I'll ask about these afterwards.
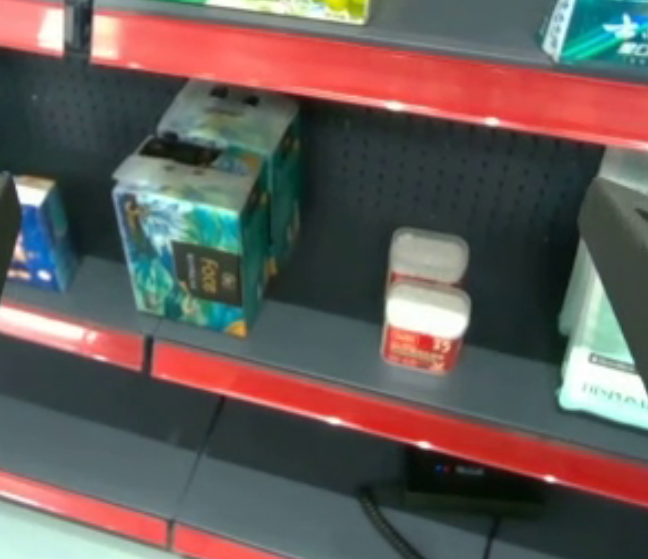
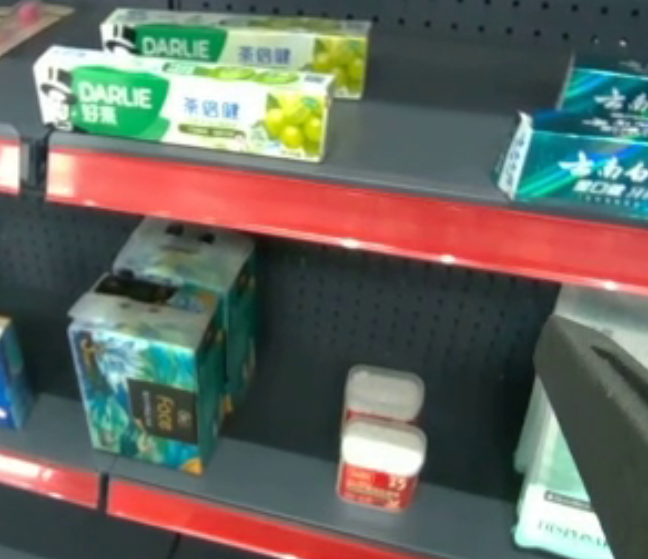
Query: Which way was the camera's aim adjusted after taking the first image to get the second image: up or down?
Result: up
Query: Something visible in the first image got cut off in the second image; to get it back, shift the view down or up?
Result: down
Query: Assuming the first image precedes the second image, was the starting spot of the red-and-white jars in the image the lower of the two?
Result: no
